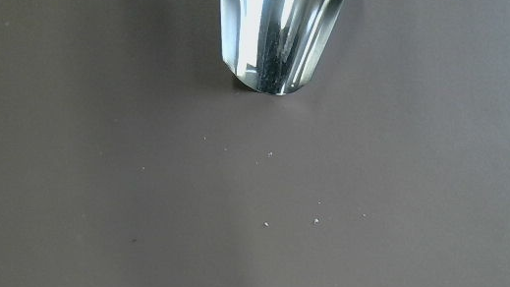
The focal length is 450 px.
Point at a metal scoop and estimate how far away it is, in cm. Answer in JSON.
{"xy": [277, 13], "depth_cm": 33.2}
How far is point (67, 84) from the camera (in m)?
0.36
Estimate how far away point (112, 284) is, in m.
0.36
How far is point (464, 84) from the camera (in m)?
0.35
